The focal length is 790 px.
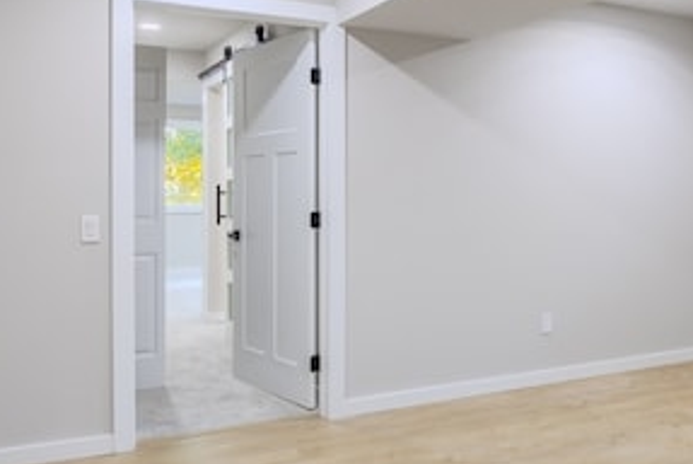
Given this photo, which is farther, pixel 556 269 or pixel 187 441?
pixel 556 269

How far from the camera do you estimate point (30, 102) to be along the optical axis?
3.90 meters

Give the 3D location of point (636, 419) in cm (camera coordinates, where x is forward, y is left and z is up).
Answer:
(418, -163, -105)

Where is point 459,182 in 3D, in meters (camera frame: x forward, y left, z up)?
(4.83, -0.71, 0.30)

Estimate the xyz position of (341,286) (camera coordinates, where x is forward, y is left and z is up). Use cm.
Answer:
(450, 1, -31)

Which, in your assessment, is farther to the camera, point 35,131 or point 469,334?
point 469,334

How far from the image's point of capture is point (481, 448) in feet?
12.5

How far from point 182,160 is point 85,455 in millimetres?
7917

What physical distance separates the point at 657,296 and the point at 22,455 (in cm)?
414

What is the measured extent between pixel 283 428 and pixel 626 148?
3.05 meters

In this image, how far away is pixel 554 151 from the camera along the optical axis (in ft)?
16.9

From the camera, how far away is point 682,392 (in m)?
4.70

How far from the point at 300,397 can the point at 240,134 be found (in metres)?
1.85

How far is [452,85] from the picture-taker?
15.7ft

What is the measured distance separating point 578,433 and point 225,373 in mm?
2753

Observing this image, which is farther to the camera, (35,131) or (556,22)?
(556,22)

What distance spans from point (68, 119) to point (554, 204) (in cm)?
293

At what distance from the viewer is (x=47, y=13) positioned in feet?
12.9

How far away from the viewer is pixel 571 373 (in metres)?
5.15

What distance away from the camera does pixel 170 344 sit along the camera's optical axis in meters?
7.04

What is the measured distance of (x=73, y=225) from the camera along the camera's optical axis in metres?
3.98
